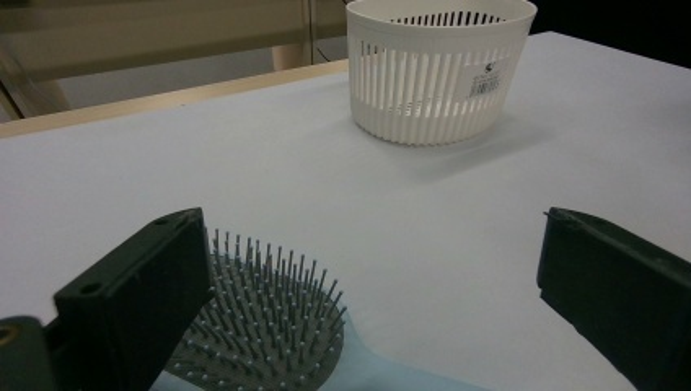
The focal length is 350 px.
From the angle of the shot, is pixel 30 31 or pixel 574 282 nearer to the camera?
pixel 574 282

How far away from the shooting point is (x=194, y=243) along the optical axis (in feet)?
0.271

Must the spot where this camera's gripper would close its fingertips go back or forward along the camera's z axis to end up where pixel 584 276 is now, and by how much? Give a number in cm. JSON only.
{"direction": "back", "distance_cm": 3.8}

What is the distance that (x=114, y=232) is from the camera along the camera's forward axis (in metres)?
0.221

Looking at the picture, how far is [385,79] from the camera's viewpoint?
0.273 metres

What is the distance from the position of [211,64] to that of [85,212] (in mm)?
1985

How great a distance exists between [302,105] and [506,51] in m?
0.201

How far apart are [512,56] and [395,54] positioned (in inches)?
3.75

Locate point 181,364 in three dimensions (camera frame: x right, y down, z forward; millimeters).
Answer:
(-72, 75, 156)

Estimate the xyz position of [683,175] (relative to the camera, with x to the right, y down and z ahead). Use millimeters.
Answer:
(272, -16, 280)

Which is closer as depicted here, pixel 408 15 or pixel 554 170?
pixel 554 170

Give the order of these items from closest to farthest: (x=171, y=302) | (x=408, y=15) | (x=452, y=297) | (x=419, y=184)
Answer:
1. (x=171, y=302)
2. (x=452, y=297)
3. (x=419, y=184)
4. (x=408, y=15)

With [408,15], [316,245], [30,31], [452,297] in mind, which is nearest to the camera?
[452,297]

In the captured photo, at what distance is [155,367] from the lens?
68mm

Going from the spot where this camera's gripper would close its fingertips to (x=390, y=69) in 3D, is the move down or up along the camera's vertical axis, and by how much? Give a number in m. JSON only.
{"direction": "up", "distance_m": 0.101}

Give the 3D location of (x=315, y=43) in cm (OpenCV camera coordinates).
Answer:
(-14.3, -75.6, 175.2)

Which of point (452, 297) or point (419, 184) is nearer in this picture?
point (452, 297)

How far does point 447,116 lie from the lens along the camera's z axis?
0.282 m

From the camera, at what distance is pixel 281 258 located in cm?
20.8

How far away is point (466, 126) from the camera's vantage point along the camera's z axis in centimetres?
29.6

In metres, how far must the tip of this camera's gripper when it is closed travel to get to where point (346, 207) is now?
0.131

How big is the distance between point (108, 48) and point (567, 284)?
175.5cm

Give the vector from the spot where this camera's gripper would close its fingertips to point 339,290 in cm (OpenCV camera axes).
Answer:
(-1.3, 4.5, 7.7)

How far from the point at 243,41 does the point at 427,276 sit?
172.0cm

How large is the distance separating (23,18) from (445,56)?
1622mm

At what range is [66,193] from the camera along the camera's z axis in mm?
254

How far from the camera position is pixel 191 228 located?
82 mm
